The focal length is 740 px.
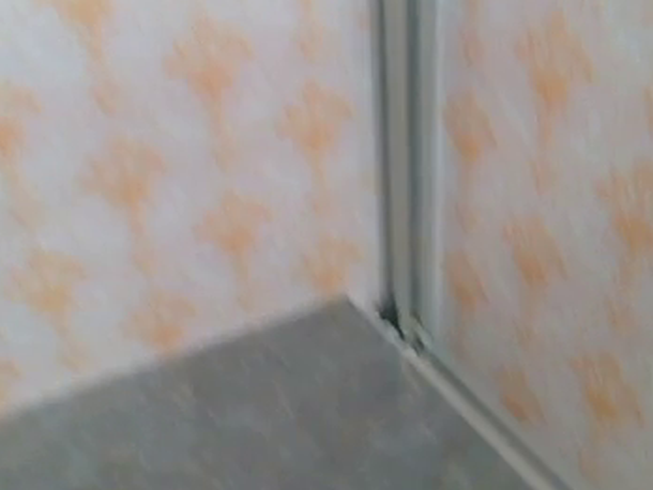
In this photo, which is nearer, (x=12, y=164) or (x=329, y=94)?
(x=12, y=164)

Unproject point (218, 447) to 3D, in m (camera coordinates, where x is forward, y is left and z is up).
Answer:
(0.484, 0.073, -0.137)

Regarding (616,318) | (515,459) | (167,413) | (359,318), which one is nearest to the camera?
(616,318)

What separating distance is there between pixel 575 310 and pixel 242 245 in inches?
9.30

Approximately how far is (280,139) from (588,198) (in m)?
0.212

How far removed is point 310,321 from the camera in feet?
1.958

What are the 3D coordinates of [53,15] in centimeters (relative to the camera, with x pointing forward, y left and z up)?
(42.9, 16.3, 13.7)

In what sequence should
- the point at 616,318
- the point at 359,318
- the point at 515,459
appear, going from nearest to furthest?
the point at 616,318
the point at 515,459
the point at 359,318

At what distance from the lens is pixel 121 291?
526 mm

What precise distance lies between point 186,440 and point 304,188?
0.206 metres

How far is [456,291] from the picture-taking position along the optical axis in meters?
0.588

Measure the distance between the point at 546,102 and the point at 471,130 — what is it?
7.6 centimetres

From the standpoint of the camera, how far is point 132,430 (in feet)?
1.645

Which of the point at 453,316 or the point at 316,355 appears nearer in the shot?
the point at 316,355

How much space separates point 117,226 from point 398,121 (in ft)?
0.706

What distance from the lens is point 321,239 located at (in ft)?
1.936

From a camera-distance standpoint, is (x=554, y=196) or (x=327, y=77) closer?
(x=554, y=196)

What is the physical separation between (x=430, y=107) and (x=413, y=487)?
0.258m

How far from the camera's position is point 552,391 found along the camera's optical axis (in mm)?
513

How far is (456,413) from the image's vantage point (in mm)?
501

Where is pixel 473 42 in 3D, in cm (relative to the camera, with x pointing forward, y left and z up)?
(48.0, -9.0, 12.6)

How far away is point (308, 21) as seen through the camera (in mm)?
507

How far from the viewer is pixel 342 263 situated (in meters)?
0.610
